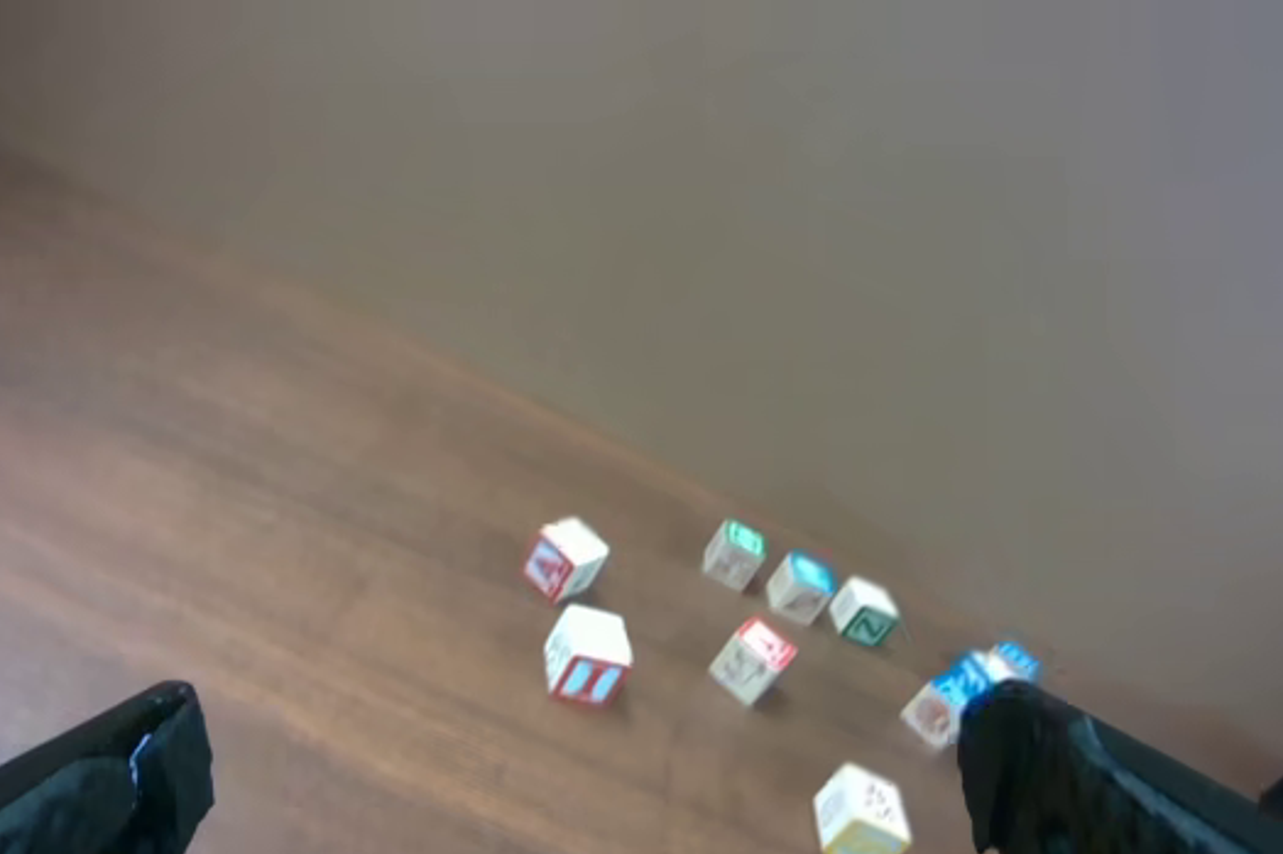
Q: For a two-finger grasp, how wide is the green-faced cube near [860, 610]? Report lengths in cm. Just the number.
A: 4.3
Q: check: width of the cream cube near [757, 652] < 1 centimetre?
A: No
Q: Before I do anything, I need to know how wide the red-numbered cube near [583, 649] is. Report lengths in cm. Just the number.
A: 4.0
Q: In three-dimensional space, how far apart are the green-faced cube near [860, 610] and the cream cube near [757, 652]? Report lengths in cm. Just the number.
A: 14.3
Q: how far away is the green-faced cube near [860, 610] from the camera in this shot
Report lengths in cm. Just the number.
A: 53.1
